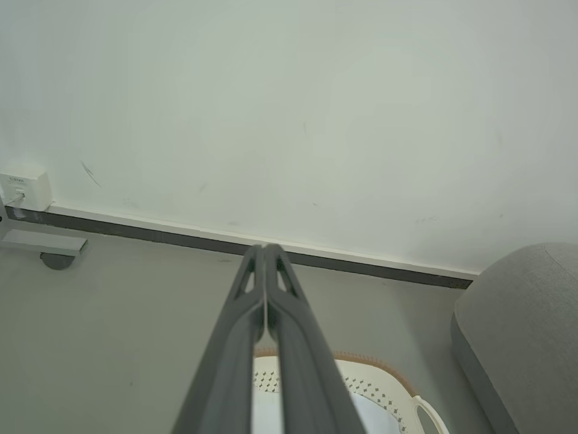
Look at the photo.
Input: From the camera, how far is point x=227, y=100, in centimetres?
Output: 59.4
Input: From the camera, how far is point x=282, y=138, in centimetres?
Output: 64.5
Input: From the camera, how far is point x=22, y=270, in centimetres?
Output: 58.6
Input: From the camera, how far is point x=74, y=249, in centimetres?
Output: 57.8
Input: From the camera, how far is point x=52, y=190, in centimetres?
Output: 66.4
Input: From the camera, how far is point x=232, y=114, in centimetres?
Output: 60.9
